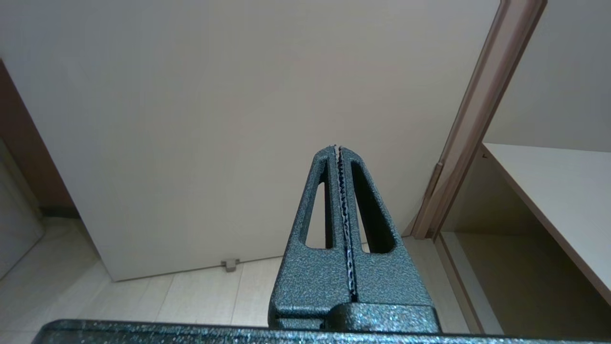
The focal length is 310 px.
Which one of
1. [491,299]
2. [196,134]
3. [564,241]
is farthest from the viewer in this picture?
[491,299]

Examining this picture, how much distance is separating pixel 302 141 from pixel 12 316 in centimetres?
87.4

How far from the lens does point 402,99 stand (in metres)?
0.69

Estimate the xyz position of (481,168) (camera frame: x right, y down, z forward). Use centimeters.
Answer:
(44.9, -1.2, 78.6)

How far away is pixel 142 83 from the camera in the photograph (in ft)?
1.90

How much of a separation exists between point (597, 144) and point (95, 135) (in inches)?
44.39

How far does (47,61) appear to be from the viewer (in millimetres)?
530

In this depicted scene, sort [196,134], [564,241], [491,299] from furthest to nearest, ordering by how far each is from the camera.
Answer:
[491,299] > [196,134] > [564,241]

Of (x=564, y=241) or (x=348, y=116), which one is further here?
(x=348, y=116)

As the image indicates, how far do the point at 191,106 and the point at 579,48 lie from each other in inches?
30.71

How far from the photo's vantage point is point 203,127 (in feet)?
2.14

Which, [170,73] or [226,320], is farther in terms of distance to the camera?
[226,320]

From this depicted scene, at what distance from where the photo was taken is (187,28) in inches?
21.01

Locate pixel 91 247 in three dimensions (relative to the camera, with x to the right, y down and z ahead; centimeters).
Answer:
(-68.2, 23.4, 95.9)

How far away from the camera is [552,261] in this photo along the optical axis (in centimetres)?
87.1

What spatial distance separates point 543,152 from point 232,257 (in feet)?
2.84

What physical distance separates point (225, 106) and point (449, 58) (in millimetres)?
482

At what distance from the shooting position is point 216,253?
0.89 meters

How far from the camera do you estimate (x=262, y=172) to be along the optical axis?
0.75 metres

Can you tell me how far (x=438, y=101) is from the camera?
2.321 feet

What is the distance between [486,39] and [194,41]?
1.908ft

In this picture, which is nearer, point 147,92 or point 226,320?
point 147,92

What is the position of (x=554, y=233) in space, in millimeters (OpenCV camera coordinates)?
(440, 106, 538)
